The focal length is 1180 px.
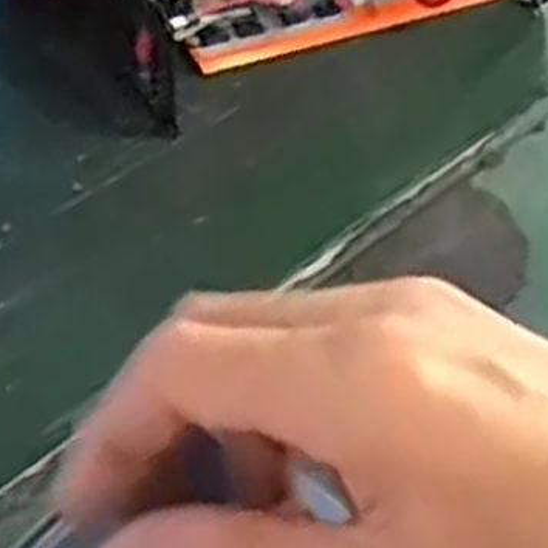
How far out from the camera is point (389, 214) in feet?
1.748

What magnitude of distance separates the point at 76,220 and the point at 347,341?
12.31 inches

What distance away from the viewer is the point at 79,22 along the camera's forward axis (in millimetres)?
593

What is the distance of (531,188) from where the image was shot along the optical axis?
21.61 inches

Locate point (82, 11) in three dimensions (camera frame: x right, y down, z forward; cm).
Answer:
(-9.8, -13.4, 59.6)

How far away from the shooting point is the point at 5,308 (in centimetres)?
47.5

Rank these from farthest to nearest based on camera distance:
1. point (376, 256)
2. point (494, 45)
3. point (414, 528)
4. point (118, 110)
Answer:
point (494, 45), point (118, 110), point (376, 256), point (414, 528)

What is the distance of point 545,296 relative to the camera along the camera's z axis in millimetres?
499

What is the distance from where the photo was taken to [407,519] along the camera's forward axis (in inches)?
8.65

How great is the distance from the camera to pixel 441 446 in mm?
212

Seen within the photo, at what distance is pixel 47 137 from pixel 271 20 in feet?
0.475

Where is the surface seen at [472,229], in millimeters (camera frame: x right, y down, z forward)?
(87, -20, 521)

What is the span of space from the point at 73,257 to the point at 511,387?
0.310 metres

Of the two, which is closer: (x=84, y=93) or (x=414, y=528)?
(x=414, y=528)

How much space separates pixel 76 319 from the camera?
0.480 meters

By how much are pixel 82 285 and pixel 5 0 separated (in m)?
0.184

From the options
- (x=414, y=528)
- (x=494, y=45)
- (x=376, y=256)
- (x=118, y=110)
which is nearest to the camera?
(x=414, y=528)

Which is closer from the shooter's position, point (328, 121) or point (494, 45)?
point (328, 121)

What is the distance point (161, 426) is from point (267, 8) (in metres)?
0.414

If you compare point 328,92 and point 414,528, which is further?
point 328,92

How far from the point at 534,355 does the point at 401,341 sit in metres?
0.031

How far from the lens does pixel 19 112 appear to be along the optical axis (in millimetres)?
551

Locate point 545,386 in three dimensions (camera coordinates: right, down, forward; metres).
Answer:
(0.051, 0.021, 0.224)
